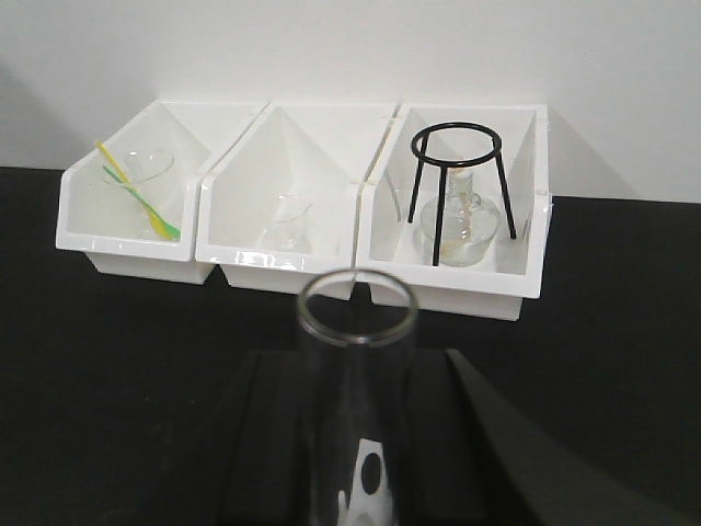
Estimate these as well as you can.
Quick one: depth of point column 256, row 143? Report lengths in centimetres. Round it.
60 cm

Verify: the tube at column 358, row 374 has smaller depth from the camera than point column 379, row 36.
Yep

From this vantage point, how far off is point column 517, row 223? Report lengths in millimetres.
566 mm

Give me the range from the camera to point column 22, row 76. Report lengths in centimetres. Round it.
74 cm

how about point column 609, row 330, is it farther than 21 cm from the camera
Yep

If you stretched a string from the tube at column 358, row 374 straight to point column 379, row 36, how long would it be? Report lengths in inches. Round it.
22 in

